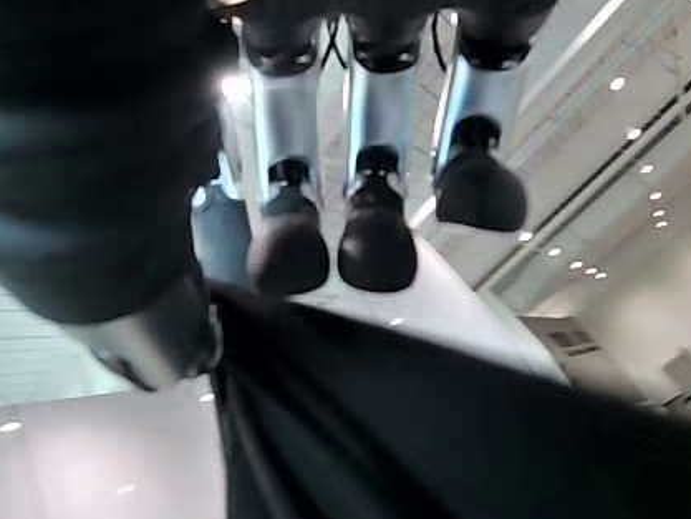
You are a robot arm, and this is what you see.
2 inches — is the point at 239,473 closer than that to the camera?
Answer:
no
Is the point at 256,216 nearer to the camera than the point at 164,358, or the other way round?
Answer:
the point at 164,358
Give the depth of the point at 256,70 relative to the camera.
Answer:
5.4 inches
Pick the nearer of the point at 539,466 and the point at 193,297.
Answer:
the point at 539,466
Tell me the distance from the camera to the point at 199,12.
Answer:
2.4 inches
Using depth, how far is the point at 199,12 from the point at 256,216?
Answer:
3.9 inches
